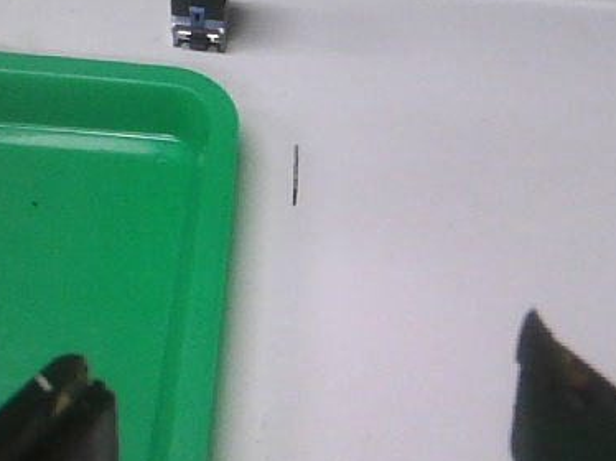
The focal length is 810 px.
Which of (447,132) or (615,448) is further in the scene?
(447,132)

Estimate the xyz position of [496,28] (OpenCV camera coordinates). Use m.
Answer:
(0.113, -0.121, 0.484)

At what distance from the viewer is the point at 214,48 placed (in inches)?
17.84

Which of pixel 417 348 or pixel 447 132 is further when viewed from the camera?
pixel 447 132

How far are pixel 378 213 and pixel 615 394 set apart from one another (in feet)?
1.01

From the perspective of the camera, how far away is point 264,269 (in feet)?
1.25

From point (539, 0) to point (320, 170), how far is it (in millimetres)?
197

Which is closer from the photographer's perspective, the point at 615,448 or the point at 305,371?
the point at 615,448

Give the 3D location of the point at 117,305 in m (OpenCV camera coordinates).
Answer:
(-0.084, 0.033, 0.361)

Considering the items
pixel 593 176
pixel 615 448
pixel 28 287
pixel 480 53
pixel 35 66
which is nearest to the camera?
pixel 615 448

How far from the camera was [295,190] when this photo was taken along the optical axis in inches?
16.03

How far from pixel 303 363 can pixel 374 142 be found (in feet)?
0.43

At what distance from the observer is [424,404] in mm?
353

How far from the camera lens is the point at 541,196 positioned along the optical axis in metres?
0.42

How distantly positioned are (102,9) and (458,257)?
246mm

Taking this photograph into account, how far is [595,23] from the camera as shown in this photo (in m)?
0.49

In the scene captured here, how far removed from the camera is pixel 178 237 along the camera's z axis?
0.38 metres

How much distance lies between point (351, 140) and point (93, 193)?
13.6cm

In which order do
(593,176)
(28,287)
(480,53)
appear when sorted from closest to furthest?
(28,287)
(593,176)
(480,53)

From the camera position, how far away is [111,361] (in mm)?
348

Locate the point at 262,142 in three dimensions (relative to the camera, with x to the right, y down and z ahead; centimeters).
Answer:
(-2.4, -4.6, 42.0)

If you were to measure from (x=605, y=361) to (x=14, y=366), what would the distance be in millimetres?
258

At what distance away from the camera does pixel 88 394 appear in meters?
0.10
